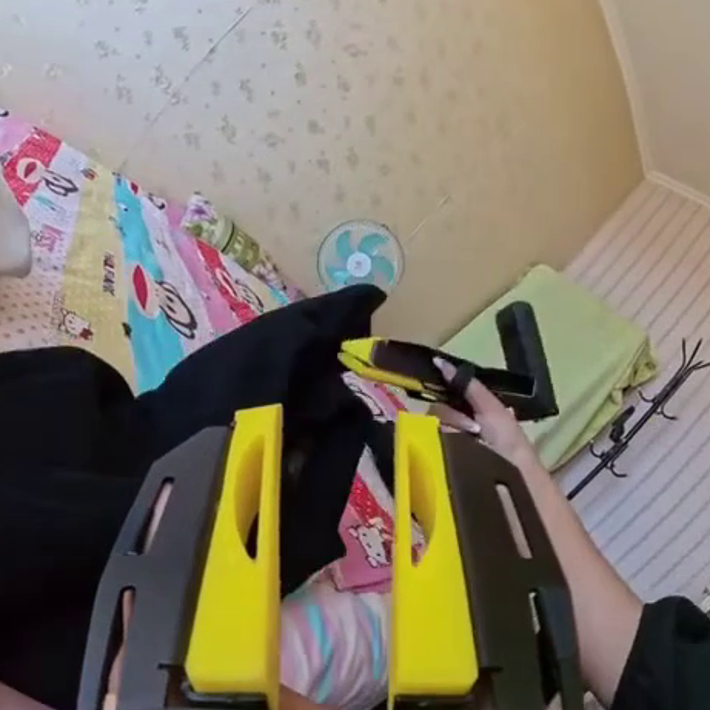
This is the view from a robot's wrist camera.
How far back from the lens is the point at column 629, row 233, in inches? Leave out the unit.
131.4

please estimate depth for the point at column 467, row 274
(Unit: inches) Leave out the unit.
121.9

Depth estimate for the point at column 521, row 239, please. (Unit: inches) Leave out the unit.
123.6

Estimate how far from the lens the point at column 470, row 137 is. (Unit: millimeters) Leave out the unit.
2461

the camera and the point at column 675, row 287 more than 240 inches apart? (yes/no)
No

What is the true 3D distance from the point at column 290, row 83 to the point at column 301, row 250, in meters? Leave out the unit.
0.891

